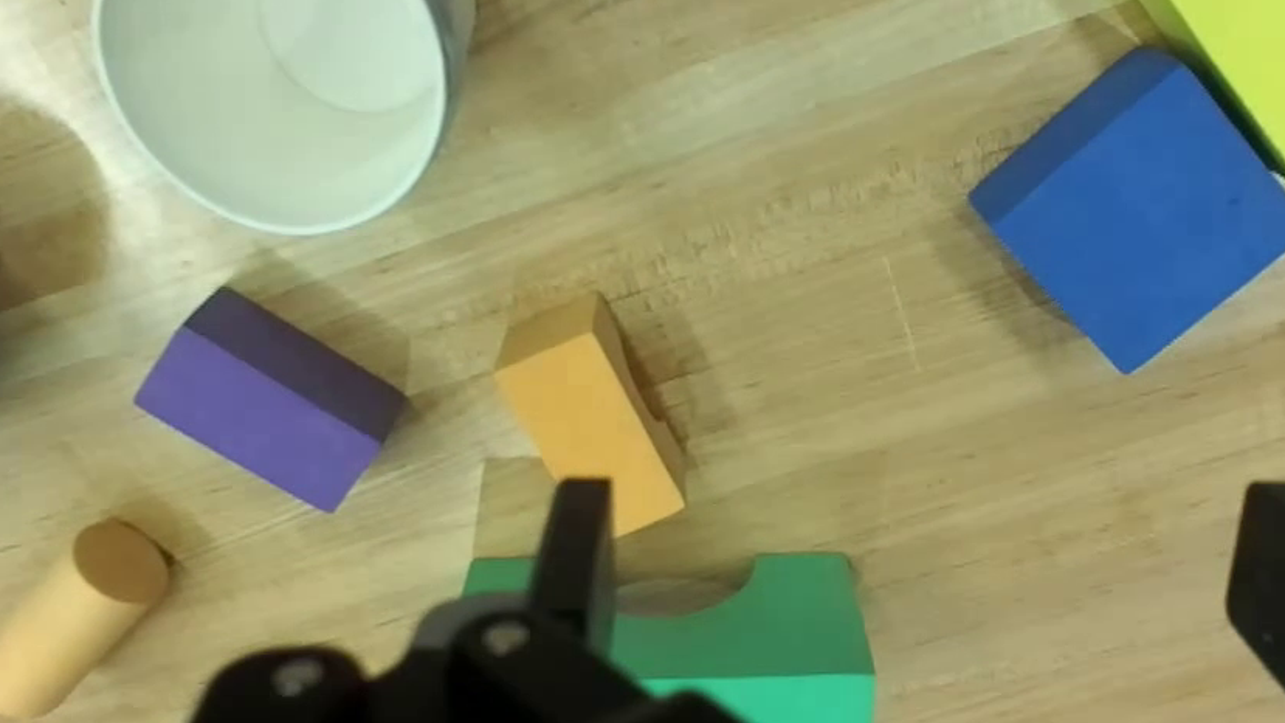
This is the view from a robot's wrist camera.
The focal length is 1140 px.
Input: How wide must the gripper open to fit around the orange arch?
Output: Width-wise, the orange arch comes in at 4.5 cm.
Input: Tell me if the plain oblong purple block at (x=259, y=415) is wider than 10 cm. Write 1 for yes and 0 for no.
Output: 0
Input: Give the true size of the orange arch along its longest axis.
Output: The longest visible dimension of the orange arch is 8.3 cm.
Input: Tell me how far into the scene the three-sided yellow wedge sits, measured from the camera.
Output: The camera is separated from the three-sided yellow wedge by 33.3 cm.
Input: how long is the thing, the plain oblong purple block at (x=259, y=415)
Output: End to end, the plain oblong purple block at (x=259, y=415) spans about 7.4 cm.
